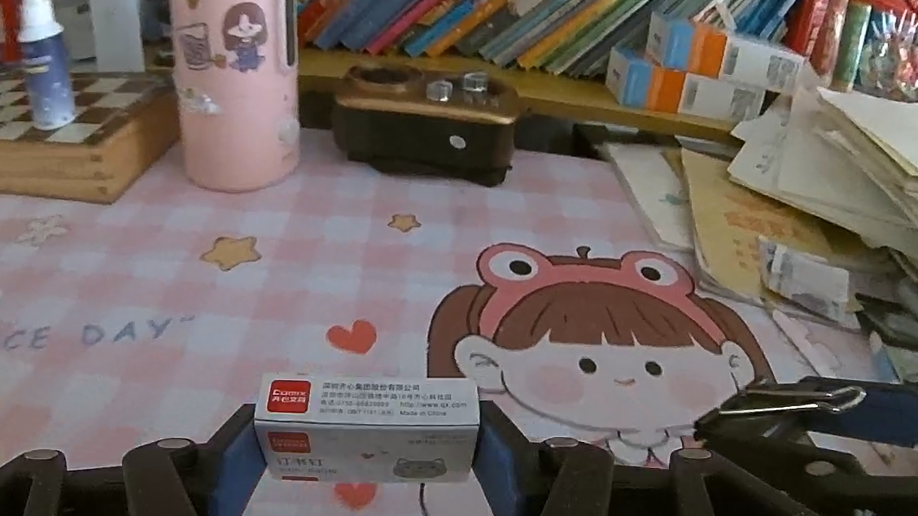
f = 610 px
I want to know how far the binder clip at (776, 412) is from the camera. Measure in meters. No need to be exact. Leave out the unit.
0.14
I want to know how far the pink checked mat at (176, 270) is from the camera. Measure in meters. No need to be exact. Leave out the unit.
0.33
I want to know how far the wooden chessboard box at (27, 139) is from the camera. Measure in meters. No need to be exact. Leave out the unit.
0.37
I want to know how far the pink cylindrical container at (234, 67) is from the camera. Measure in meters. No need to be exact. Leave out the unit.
0.35
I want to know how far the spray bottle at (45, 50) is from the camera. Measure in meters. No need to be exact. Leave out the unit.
0.35
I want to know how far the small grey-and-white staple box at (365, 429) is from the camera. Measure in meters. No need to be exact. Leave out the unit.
0.13
